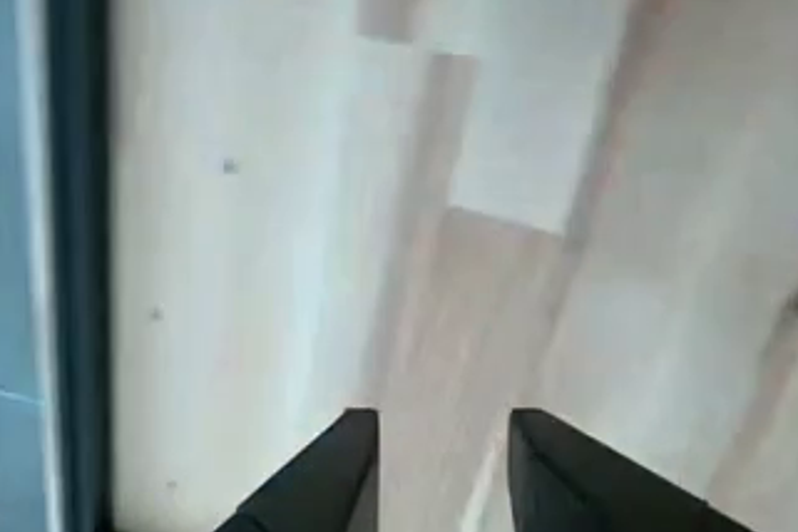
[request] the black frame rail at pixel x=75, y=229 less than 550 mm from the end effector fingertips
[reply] Yes.
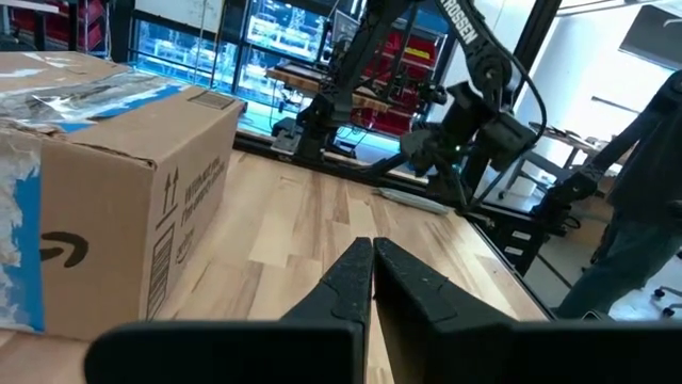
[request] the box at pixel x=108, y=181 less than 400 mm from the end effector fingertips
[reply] Yes.
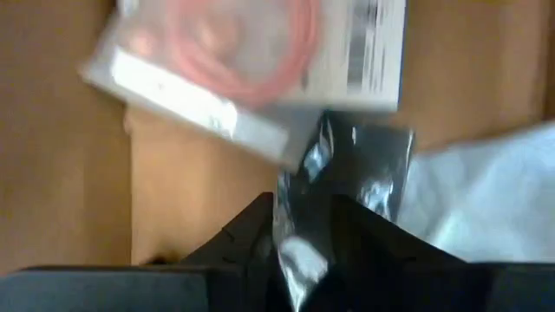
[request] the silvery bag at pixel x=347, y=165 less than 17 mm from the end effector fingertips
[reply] No.
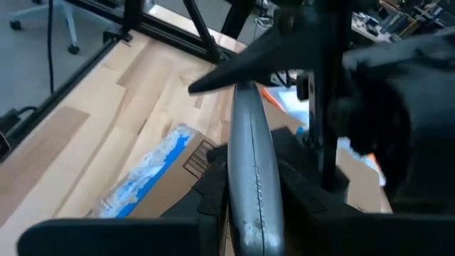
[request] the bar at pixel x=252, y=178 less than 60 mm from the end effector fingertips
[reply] Yes.
